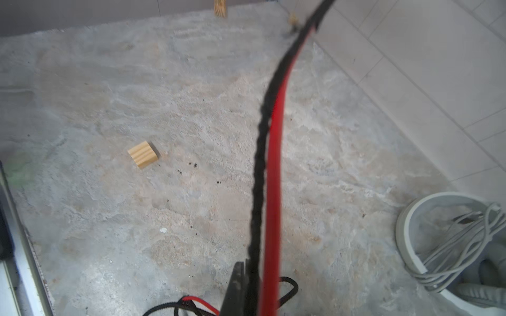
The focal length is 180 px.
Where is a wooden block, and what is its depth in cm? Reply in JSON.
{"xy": [143, 155], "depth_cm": 27.0}
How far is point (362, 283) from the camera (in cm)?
28.7
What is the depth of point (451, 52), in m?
0.371
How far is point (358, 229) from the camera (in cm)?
32.3
